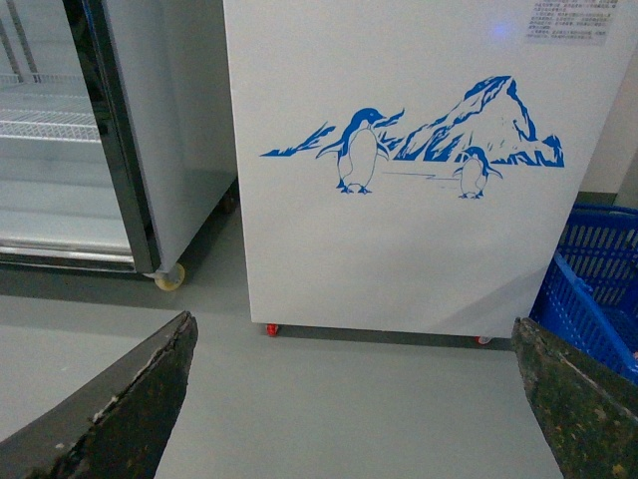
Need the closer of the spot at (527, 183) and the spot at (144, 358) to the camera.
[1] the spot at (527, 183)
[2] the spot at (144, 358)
2
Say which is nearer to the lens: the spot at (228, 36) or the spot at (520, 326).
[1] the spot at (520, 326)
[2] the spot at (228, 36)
1
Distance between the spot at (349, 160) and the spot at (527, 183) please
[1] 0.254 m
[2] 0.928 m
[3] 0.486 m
1
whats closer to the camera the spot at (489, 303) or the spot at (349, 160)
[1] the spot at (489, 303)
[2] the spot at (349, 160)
2
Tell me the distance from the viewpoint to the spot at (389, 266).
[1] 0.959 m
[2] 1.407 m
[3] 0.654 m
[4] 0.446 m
3
